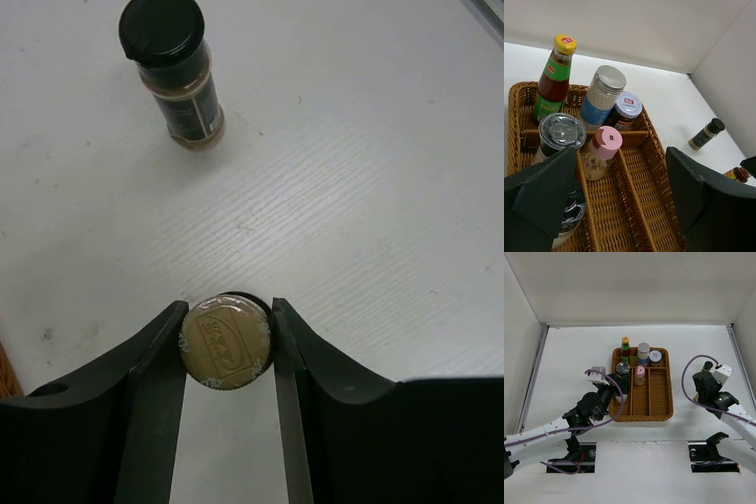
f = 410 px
1. What's the additional depth of the black-lidded shaker at column 171, row 73 compared with the brown bottle at column 226, row 344?
I'd say 8.3 centimeters.
2. Tell me if pixel column 140, row 350 is farther away than pixel column 23, row 124.
No
3. Let me know whether pixel column 223, row 164 is farther from the camera than 10 centimeters.
Yes
4. Where along the depth axis is pixel column 209, row 457, counting from the camera?
The camera is 25.8 centimeters from pixel column 209, row 457.
